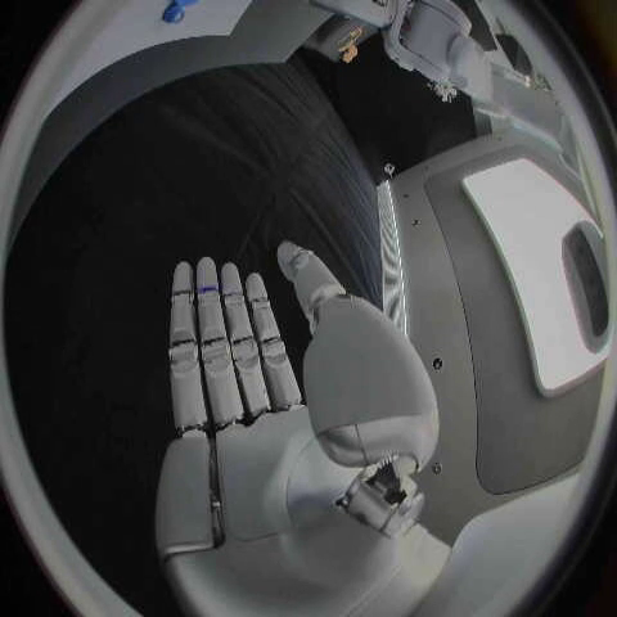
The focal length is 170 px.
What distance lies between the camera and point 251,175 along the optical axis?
671mm

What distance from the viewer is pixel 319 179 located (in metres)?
1.17

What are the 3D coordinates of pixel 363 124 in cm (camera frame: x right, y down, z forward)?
(92.5, -228.6, 202.6)

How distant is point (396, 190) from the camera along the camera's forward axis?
2448mm

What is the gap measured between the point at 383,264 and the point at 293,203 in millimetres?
1656

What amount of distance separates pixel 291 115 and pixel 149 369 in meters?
1.48

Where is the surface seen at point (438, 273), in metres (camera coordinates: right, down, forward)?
(1.378, -0.286, 1.441)

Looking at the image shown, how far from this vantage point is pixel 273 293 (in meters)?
0.68

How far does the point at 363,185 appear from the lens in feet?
6.97

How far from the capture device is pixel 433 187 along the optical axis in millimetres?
1749

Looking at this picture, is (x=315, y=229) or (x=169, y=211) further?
(x=315, y=229)

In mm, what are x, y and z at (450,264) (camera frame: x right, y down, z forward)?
(1458, -350, 1339)

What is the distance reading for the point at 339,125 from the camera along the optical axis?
1.92 m

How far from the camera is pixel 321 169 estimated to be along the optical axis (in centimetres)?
123.3

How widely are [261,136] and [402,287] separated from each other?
183.3 cm

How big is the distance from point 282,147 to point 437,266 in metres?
1.69

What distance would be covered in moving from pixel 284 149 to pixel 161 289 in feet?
3.06

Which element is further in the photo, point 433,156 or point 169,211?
point 433,156

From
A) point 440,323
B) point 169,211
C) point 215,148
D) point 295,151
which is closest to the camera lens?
point 169,211

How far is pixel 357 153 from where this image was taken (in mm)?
2342

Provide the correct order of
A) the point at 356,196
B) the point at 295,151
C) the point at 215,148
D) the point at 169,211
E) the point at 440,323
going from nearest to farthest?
the point at 169,211
the point at 215,148
the point at 295,151
the point at 440,323
the point at 356,196

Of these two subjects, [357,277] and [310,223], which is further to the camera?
[357,277]

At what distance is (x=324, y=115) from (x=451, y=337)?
2.27m
